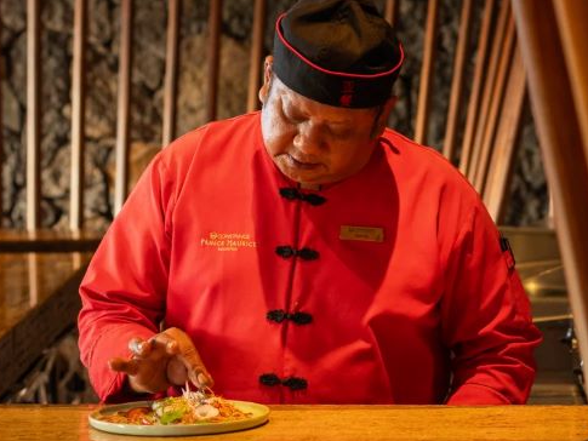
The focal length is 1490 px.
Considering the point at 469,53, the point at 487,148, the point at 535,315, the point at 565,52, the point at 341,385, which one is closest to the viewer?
the point at 565,52

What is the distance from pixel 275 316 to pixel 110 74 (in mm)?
3419

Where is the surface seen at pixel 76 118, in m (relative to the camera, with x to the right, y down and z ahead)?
(-0.72, -0.34, 4.93)

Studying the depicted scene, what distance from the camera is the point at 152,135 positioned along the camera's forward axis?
595 cm

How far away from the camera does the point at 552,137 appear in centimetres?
48

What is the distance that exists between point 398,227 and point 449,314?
0.63ft

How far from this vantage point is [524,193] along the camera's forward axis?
19.6ft

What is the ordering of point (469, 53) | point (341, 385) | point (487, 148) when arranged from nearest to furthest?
point (341, 385), point (487, 148), point (469, 53)

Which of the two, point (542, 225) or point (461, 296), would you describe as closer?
point (461, 296)

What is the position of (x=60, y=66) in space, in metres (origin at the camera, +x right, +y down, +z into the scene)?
(-0.93, -0.61, 5.92)

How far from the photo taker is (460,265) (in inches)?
106

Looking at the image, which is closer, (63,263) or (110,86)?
(63,263)

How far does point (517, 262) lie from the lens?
14.3ft

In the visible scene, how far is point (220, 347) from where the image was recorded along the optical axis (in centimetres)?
266

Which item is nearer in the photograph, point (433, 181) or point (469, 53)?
point (433, 181)

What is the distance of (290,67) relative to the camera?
251 cm

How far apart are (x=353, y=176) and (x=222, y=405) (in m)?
0.67

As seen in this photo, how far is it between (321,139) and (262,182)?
0.18m

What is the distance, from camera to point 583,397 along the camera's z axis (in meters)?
2.90

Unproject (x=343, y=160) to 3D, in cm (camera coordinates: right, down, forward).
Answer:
(9, -10, 260)

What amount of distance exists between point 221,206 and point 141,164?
337 cm

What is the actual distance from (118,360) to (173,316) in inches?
17.3

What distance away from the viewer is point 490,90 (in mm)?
4756
